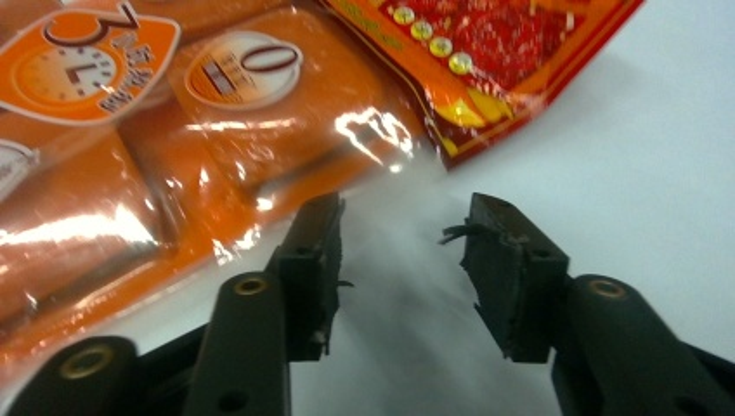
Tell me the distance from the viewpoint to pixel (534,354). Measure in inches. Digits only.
3.1
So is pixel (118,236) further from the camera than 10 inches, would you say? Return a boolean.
false
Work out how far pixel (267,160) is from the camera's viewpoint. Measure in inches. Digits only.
6.1
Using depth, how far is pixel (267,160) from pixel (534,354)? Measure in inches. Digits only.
4.7
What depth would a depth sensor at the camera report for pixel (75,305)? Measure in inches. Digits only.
5.1
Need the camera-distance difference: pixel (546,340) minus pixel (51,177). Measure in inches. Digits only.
-2.7
